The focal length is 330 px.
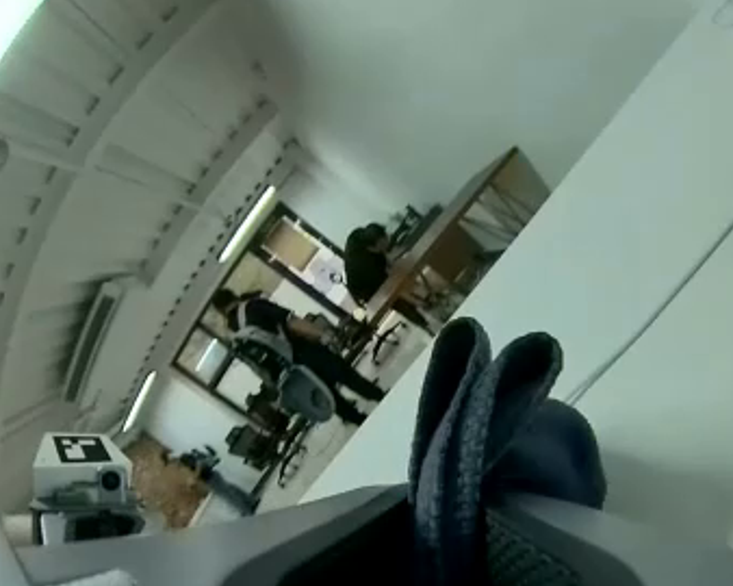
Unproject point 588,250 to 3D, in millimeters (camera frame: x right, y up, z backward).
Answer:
(181, 39, -232)

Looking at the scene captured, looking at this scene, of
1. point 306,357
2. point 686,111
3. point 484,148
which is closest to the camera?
point 686,111

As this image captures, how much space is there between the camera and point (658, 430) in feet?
0.309

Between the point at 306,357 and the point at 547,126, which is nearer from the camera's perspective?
the point at 547,126

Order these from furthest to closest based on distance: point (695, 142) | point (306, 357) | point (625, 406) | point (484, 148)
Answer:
point (306, 357) > point (484, 148) > point (695, 142) > point (625, 406)

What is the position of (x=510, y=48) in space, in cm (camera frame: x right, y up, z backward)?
(42.5, 81.8, -88.8)

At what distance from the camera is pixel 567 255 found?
0.261m

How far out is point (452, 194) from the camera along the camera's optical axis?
2.271 meters

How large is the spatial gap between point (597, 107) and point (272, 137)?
12.621 ft

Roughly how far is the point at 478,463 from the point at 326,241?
4586mm

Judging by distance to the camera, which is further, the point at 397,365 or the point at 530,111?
the point at 397,365

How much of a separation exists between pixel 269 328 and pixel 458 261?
66.01 inches

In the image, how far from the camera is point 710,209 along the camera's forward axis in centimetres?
13.1

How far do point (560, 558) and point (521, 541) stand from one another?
0.011 meters

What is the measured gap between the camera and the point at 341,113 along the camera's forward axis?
8.051ft

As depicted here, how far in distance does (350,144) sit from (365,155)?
0.587 ft

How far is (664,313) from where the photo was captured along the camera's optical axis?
127 mm

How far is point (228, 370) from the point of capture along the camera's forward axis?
4430 millimetres

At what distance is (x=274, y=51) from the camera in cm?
222.1

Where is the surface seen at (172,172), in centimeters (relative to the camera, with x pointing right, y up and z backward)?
(-184.1, 112.8, -295.4)

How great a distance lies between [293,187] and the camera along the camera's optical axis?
15.003ft

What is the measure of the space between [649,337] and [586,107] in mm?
1094
